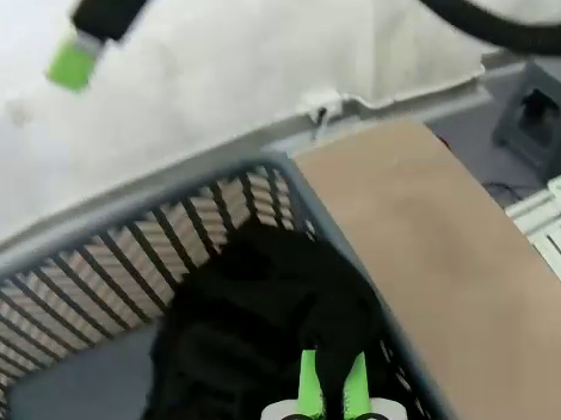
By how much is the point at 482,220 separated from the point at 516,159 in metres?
1.346

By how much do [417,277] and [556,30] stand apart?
21.5 cm

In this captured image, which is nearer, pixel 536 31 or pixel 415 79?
pixel 536 31

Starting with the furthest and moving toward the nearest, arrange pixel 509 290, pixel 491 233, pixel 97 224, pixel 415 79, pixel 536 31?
pixel 415 79
pixel 491 233
pixel 509 290
pixel 97 224
pixel 536 31

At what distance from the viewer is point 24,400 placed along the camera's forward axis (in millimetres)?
294

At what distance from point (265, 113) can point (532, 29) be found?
4.872 feet

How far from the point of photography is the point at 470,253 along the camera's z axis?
329 millimetres

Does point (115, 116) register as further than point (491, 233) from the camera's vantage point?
Yes

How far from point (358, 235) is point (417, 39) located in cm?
139.3

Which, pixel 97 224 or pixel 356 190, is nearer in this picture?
pixel 97 224

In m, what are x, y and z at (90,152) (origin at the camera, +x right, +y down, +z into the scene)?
(-0.684, -0.213, 1.453)

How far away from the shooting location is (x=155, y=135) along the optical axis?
1.512 meters

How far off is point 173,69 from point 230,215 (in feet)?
3.982

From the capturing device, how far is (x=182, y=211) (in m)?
0.254

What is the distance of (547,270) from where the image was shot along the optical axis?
304mm

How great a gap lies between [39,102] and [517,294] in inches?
55.05

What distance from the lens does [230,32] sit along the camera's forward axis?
4.336 feet

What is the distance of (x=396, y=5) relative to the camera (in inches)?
53.92

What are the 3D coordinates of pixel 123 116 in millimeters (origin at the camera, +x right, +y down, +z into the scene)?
(-538, -323, 1401)

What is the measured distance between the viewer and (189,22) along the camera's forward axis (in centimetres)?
124.2

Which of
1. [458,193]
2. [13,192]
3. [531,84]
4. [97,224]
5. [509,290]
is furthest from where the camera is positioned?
[13,192]

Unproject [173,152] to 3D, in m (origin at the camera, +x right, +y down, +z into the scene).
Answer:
(-0.404, -0.220, 1.599)

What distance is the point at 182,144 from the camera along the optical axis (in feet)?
5.216
